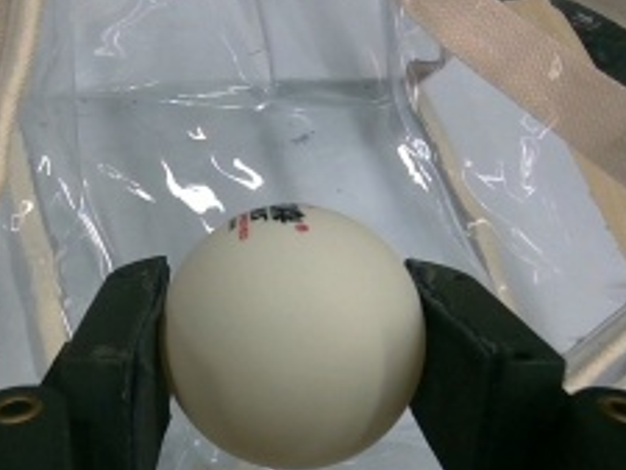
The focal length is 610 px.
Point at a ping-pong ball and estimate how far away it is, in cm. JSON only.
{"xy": [290, 318], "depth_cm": 8.0}
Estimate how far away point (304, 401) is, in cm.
7.9
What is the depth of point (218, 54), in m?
0.344
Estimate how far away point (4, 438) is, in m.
0.064
